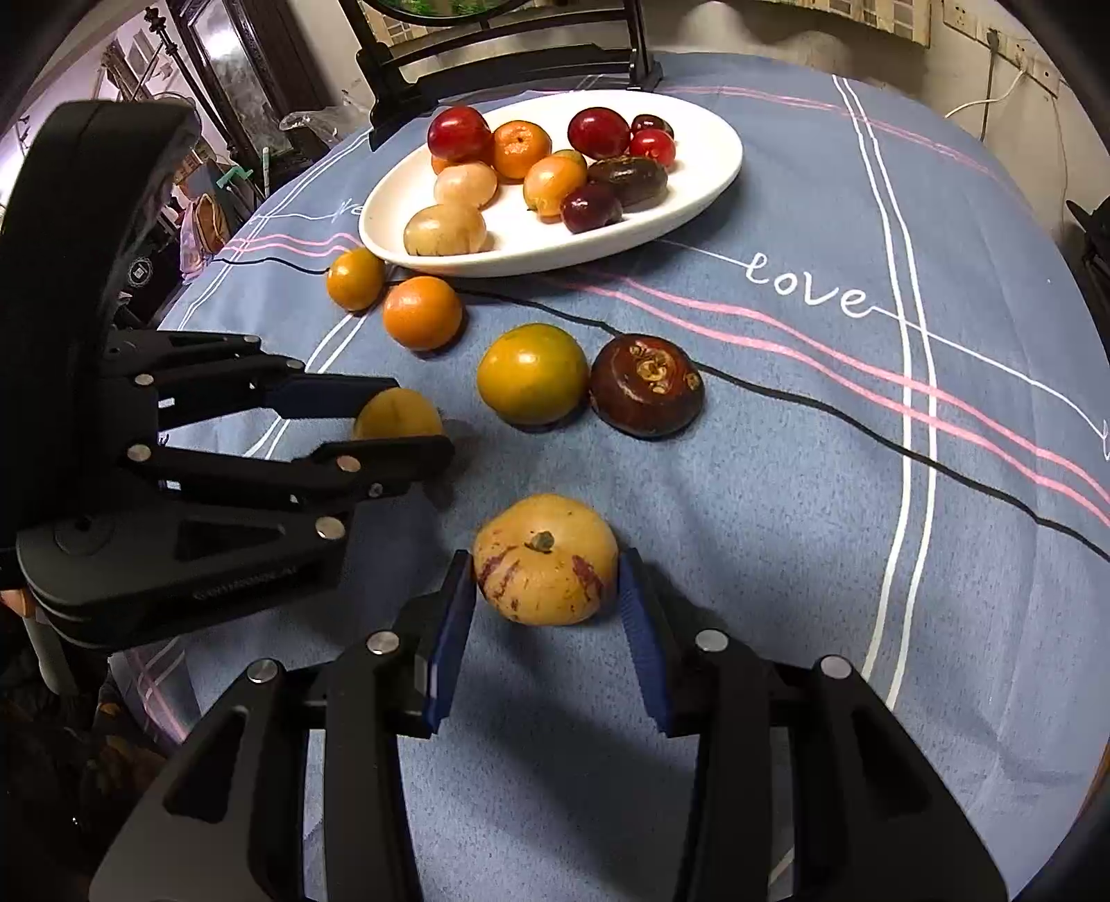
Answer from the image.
4in: is the purple-streaked yellow fruit wider than that?
Answer:
Nope.
